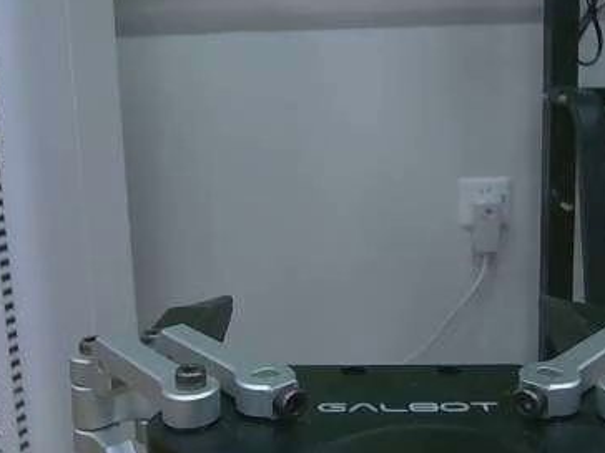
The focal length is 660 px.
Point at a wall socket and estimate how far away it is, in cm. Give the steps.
Position in the image: (474, 189)
Endpoints: (459, 203), (509, 203)
Apparent size = 509 - 459 = 50 px
Physical size ≈ 8.4 cm
Depth = focal length · physical size / apparent size = 660 · 8.4 / 50 = 110.9 cm
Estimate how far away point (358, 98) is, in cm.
109.2
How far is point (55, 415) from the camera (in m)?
0.63
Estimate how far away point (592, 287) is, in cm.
83.0
